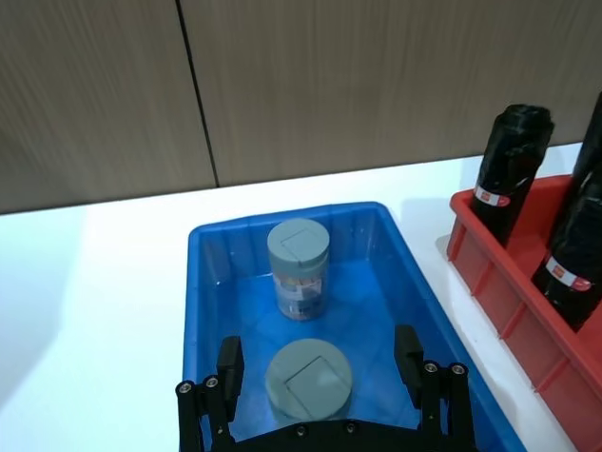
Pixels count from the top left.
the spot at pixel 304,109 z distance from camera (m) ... 0.440
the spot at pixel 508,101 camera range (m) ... 0.486
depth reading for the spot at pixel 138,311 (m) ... 0.341
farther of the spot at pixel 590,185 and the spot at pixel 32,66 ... spot at pixel 32,66
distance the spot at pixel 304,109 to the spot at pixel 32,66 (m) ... 0.275
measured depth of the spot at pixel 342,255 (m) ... 0.365
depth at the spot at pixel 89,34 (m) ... 0.347
